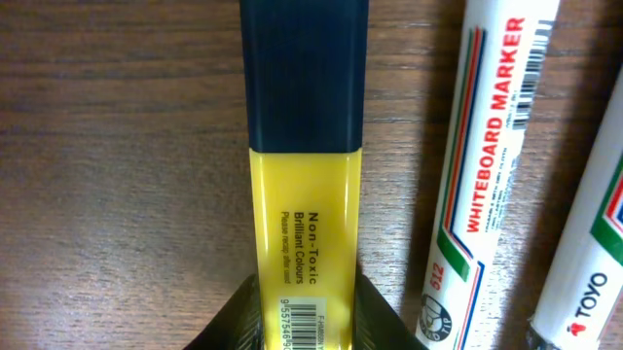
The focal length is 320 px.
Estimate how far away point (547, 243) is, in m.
0.091
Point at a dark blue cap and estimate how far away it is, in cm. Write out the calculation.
Location: (304, 34)
Endpoints: (245, 76), (363, 76)
Size in pixels = 363 - 245 = 118 px
Actual size ≈ 2.3 cm
Distance = focal length × actual size / size in pixels = 320 × 2.3 / 118 = 6.2 cm
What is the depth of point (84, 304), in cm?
10.4
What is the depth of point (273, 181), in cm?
6.8
